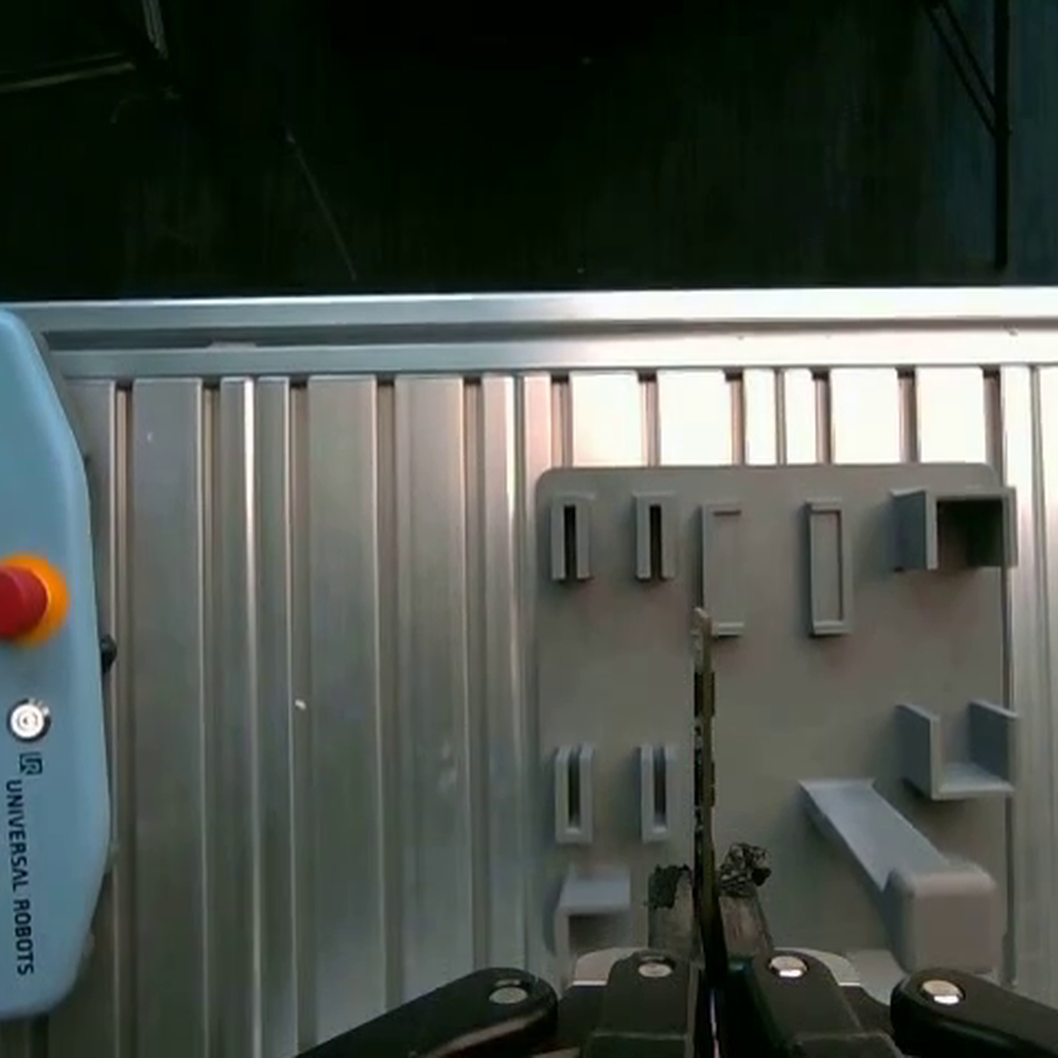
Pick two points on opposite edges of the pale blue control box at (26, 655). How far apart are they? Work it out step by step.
Real size ~ 28.2 cm
Edges: (26, 327), (26, 1017)
Size in pixels = 1017 - 327 = 690 px
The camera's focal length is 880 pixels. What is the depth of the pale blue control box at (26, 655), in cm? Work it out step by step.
Distance = focal length * real size / size in pixels = 880 * 28.2 / 690 = 36.0 cm
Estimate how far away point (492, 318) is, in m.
0.393
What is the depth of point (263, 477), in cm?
39.0
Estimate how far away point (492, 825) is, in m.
0.389
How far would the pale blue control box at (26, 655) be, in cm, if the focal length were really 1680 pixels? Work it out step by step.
Distance = focal length * real size / size in pixels = 1680 * 28.2 / 690 = 68.7 cm
